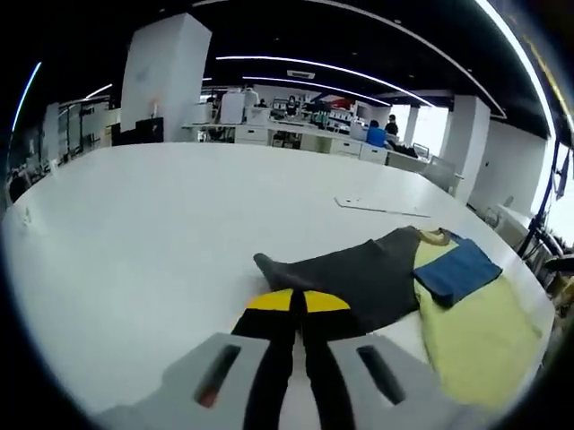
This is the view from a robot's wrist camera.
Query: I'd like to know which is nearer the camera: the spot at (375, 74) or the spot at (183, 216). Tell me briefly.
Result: That would be the spot at (183, 216).
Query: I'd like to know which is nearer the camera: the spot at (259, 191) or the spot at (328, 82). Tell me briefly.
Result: That would be the spot at (259, 191).
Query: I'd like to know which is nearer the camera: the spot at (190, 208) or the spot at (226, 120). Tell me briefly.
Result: That would be the spot at (190, 208).
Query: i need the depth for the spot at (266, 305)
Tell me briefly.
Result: Estimated at 9.6 cm.
